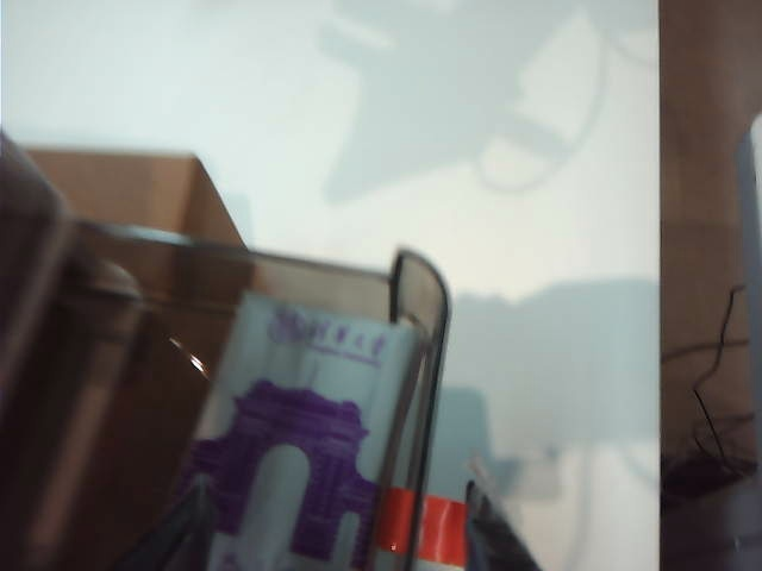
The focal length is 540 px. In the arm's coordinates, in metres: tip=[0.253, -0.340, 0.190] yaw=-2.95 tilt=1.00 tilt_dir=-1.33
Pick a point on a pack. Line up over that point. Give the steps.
Pack: pixel (299, 452)
Spot straight below the gripper: (361, 522)
Offset right in the image: about -0.016 m
Offset up in the image: about 0.015 m
Image right, in the arm's axes = (cos(yaw), sin(yaw)) = (cos(-2.95), sin(-2.95)) = (-0.982, -0.190)
Image up, in the arm's axes = (-sin(yaw), cos(yaw)) = (0.190, -0.982)
Move = offset right * image right + offset up * image up = -0.016 * (-0.982, -0.190) + 0.015 * (0.190, -0.982) = (0.019, -0.012) m
Target = tip + move = (0.253, -0.340) + (0.019, -0.012) = (0.272, -0.352) m
Length of the move = sqrt(0.019^2 + (-0.012)^2) = 0.022 m
Lined up before the move (within 0.02 m)? 0.022 >= 0.02, so no
